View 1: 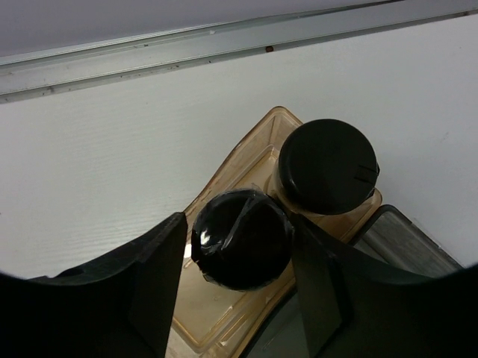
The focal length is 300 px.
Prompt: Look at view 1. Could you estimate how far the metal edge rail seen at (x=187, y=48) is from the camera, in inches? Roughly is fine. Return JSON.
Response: {"value_in": 10}

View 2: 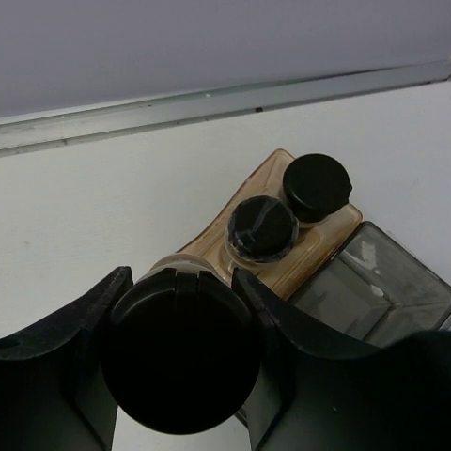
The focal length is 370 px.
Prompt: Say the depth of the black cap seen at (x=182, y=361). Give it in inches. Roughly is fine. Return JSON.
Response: {"value_in": 4}

